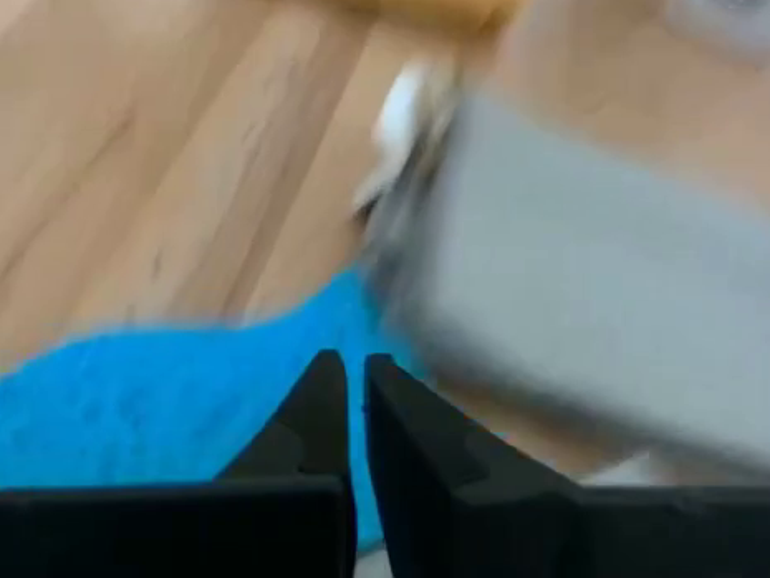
To narrow the gap between the white bottle at [752, 17] and the blue sponge at [141, 404] by nudging only the blue sponge at [141, 404], which side of the blue sponge at [141, 404] do you touch, left or right, in the camera's view?
A: right B: left
B: left

If the arm carries something sideways from the blue sponge at [141, 404] to the white bottle at [752, 17], which direction does it move across the picture, left or right?
A: left B: right
B: right

